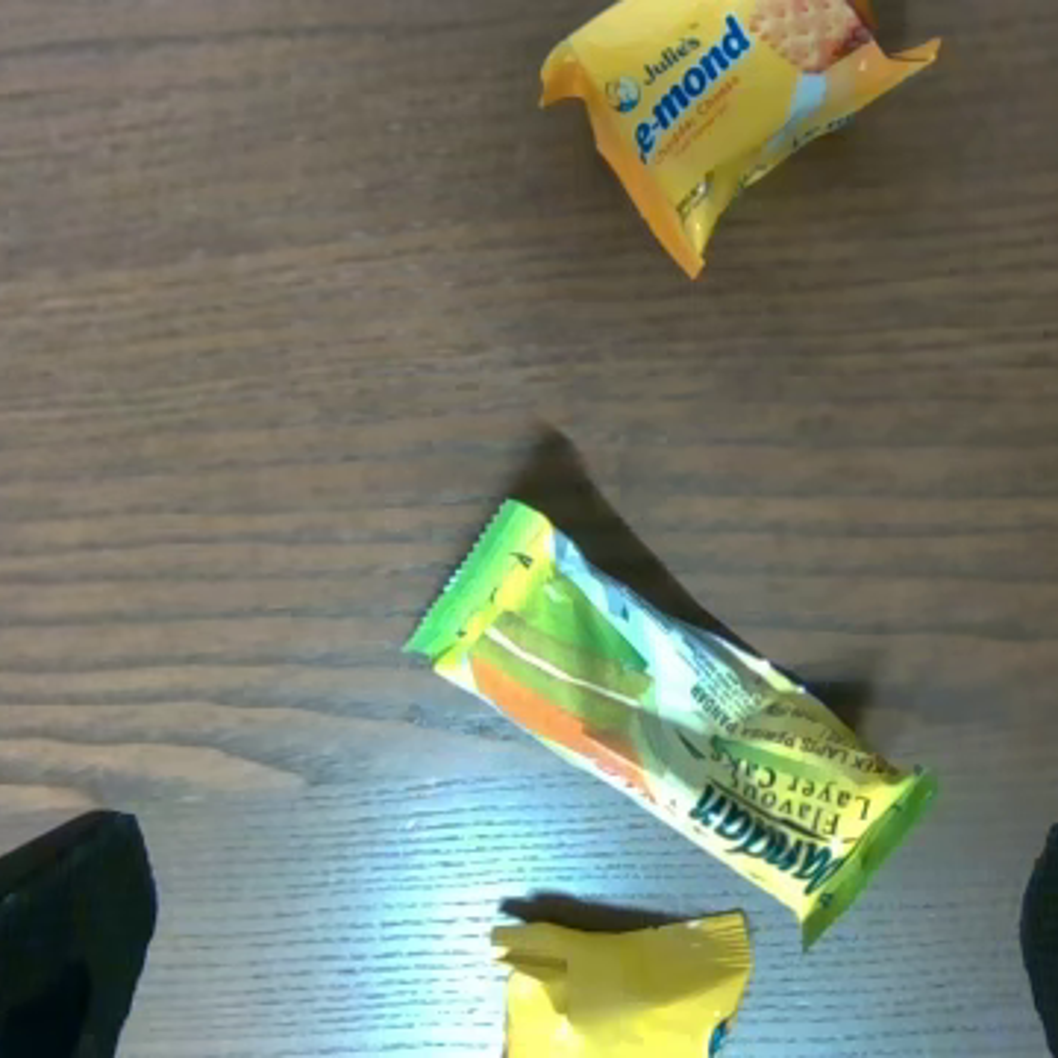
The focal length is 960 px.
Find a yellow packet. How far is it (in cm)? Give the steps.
Pixel: (615, 994)
Opposite edges: (509, 994), (744, 983)
Size in the image = √((744 − 509)² + (994 − 983)²) = 235 px
Real size ≈ 5.7 cm
Depth = focal length × real size ÷ size in the image = 960 × 5.7 ÷ 235 = 23.3 cm
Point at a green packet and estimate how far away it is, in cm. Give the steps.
Pixel: (648, 700)
Opposite edges: (464, 561), (878, 867)
Size in the image = √((878 − 464)² + (867 − 561)²) = 515 px
Real size ≈ 11.8 cm
Depth = focal length × real size ÷ size in the image = 960 × 11.8 ÷ 515 = 22.0 cm
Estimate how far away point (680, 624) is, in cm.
23.1
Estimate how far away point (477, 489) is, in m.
0.246
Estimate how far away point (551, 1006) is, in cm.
22.4
